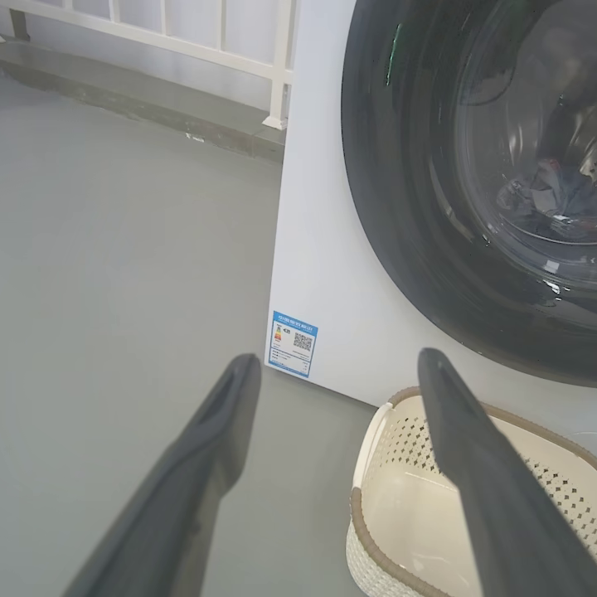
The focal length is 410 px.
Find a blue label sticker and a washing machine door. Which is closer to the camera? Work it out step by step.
Blue label sticker: pixel (293, 343), depth ≈ 57.9 cm
Washing machine door: pixel (401, 249), depth ≈ 41.1 cm
Comparison: 41.1 < 57.9
Closer: washing machine door
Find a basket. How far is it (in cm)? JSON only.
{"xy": [401, 514], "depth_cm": 52.5}
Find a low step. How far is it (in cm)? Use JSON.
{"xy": [141, 102], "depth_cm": 121.1}
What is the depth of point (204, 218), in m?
0.95
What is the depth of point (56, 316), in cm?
63.5
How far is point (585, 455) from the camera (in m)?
0.47
